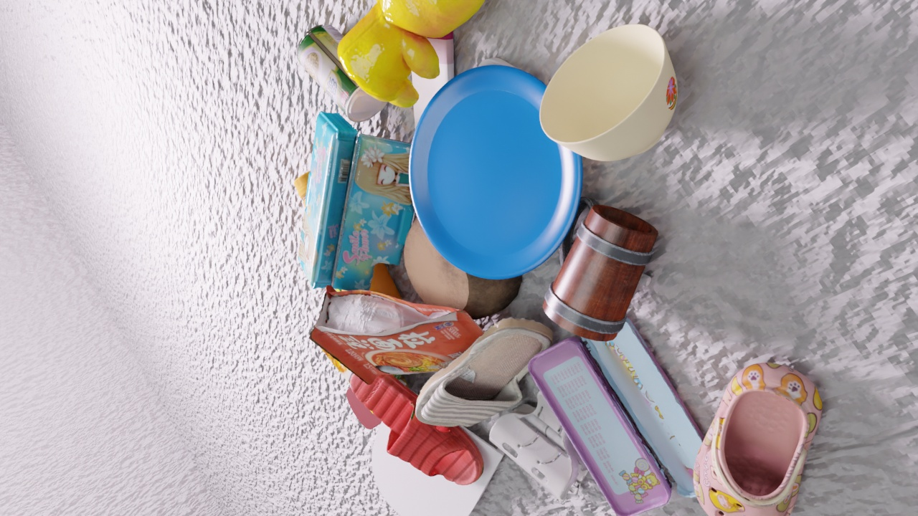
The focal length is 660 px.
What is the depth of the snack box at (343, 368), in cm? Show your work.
Edge pixels: (395, 287), (353, 411)
Real size parallel to the image plane ≈ 21.0 cm
Size in the image = √((395 - 353)² + (411 - 287)²) = 131 px
Depth = focal length × real size / size in the image = 660 × 21.0 / 131 = 105.8 cm
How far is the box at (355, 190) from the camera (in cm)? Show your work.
Edge pixels: (339, 114), (320, 288)
Real size parallel to the image plane ≈ 23.3 cm
Size in the image = √((339 - 320)² + (288 - 114)²) = 175 px
Depth = focal length × real size / size in the image = 660 × 23.3 / 175 = 87.9 cm
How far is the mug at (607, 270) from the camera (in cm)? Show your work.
Edge pixels: (624, 210), (573, 334)
Real size parallel to the image plane ≈ 13.3 cm
Size in the image = √((624 - 573)² + (334 - 210)²) = 134 px
Depth = focal length × real size / size in the image = 660 × 13.3 / 134 = 65.5 cm
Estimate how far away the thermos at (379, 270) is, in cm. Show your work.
Edge pixels: (301, 174), (393, 297)
Real size parallel to the image plane ≈ 23.3 cm
Size in the image = √((393 - 301)² + (297 - 174)²) = 154 px
Depth = focal length × real size / size in the image = 660 × 23.3 / 154 = 99.9 cm
